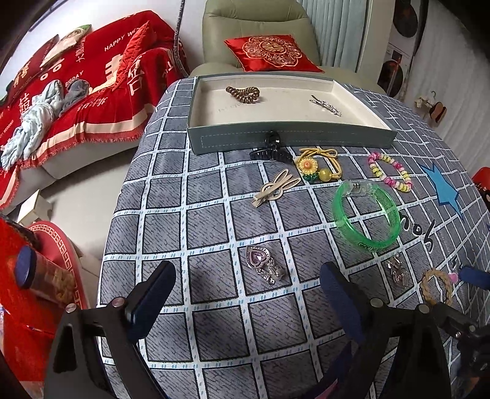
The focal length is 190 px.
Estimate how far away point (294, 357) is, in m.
0.094
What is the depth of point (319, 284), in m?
0.124
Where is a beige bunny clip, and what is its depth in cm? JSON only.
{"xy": [276, 189], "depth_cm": 17.3}
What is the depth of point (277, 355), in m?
0.097
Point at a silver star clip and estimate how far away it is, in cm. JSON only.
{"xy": [326, 105], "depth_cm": 27.5}
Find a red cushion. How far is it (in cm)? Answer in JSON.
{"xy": [269, 54], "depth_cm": 69.0}
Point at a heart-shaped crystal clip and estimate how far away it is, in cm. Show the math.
Position in the image: (261, 262)
Opposite edges: (255, 269), (271, 255)
Apparent span = √((271 - 255)² + (269 - 255)²) = 21 px
True span ≈ 1.5 cm
Depth = focal length · true span / apparent span = 190 · 1.5 / 21 = 13.6 cm
